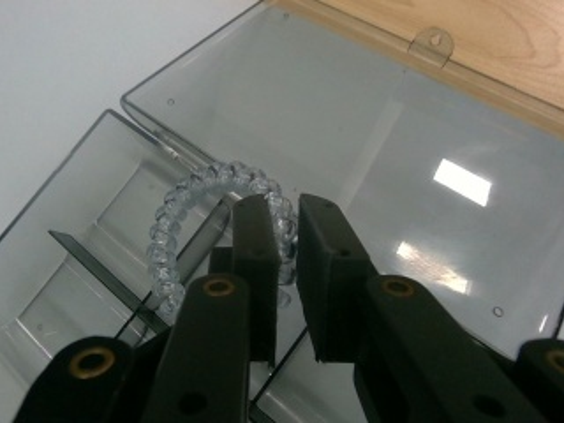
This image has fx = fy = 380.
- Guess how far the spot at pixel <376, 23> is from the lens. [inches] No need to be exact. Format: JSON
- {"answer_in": 8}
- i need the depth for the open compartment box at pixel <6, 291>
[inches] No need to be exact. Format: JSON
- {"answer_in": 7}
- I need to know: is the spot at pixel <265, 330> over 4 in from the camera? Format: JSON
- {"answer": false}
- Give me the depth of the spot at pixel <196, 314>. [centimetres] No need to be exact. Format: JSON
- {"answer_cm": 7}
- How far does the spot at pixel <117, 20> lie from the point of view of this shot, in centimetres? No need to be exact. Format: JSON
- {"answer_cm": 23}
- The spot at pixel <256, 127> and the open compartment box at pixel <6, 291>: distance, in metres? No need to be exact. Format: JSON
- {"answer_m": 0.14}
